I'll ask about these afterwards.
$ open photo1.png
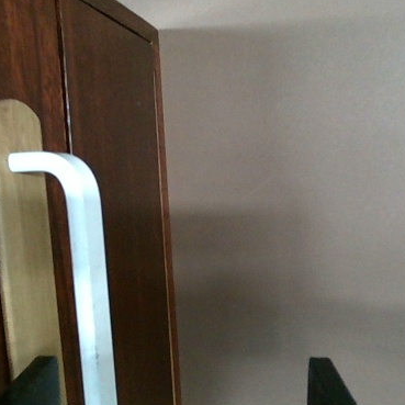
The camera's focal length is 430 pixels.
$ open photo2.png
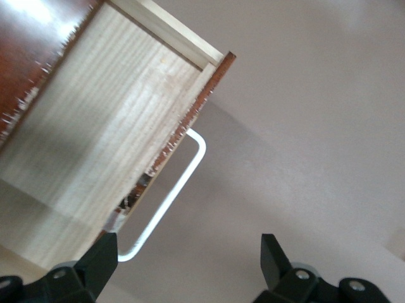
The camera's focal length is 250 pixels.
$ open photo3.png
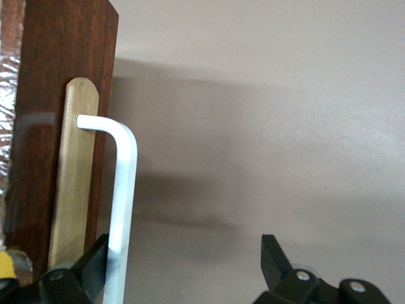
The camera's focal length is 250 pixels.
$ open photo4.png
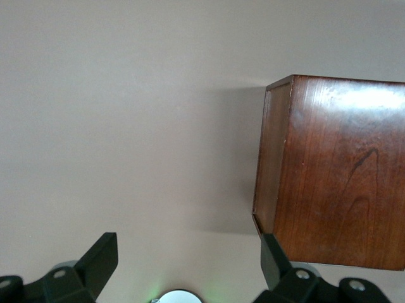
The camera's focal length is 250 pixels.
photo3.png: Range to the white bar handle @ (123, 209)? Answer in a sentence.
Along the camera's viewing axis, the white bar handle @ (123, 209) is 130 millimetres out.
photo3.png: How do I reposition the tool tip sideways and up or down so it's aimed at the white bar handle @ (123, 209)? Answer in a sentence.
To face the white bar handle @ (123, 209) head-on, the hand should translate 33 millimetres left and 36 millimetres up.
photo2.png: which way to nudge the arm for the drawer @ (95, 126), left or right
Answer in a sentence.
The lateral correction needed for the drawer @ (95, 126) is to the left.
